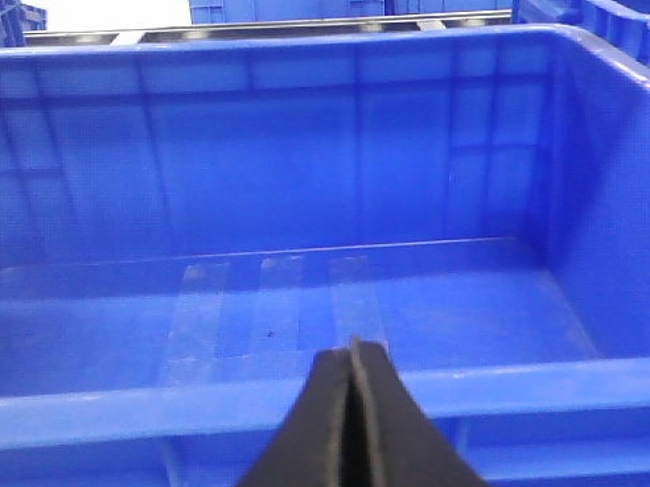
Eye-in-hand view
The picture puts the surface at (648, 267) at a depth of 31.9 centimetres.
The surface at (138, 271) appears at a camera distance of 46.3 centimetres.
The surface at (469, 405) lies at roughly 14.0 centimetres from the camera.
